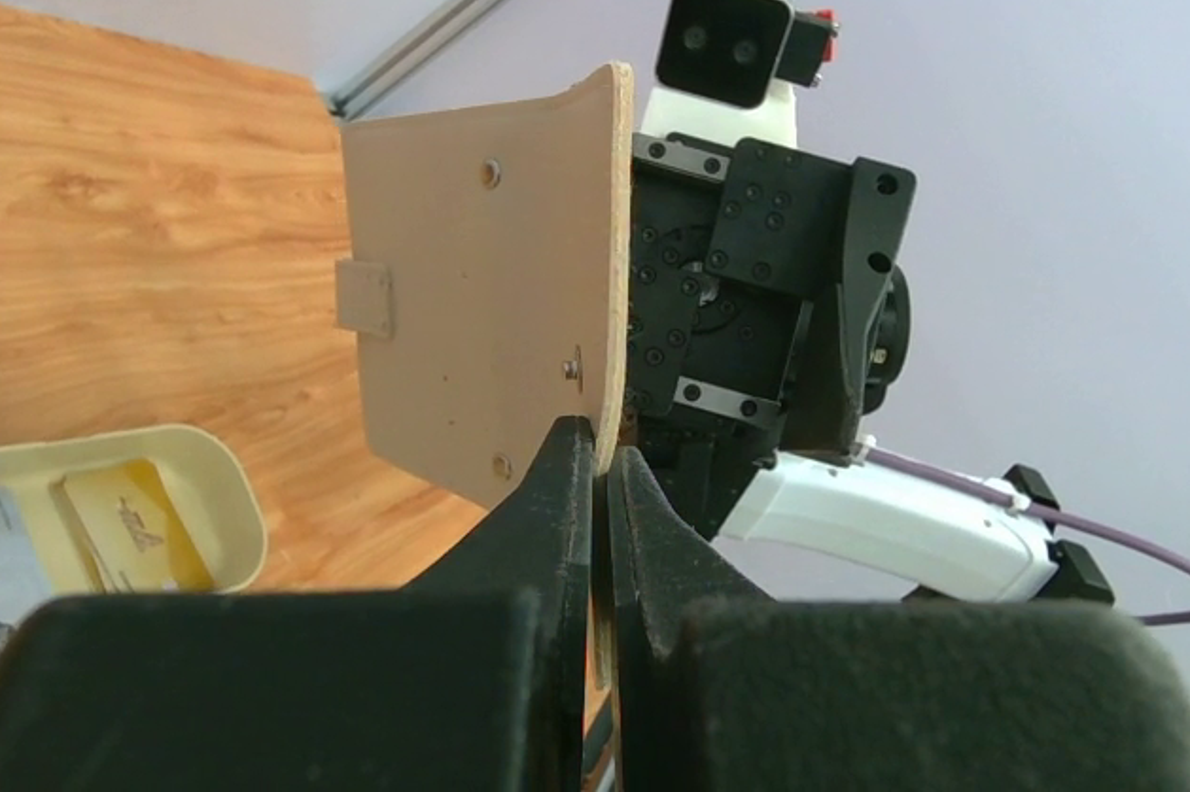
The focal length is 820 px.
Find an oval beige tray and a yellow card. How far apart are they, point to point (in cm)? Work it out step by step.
Oval beige tray: at (203, 475), depth ≈ 48.2 cm
Yellow card: at (137, 541), depth ≈ 44.1 cm
Gap in the image plane ≈ 3.4 cm
Depth gap = 48.2 − 44.1 = 4.1 cm
Total distance = √(gap in the image plane² + depth gap²) = √(3.4² + 4.1²) = 5.3 cm
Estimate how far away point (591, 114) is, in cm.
14.0
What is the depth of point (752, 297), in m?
0.282
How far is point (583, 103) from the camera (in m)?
0.142
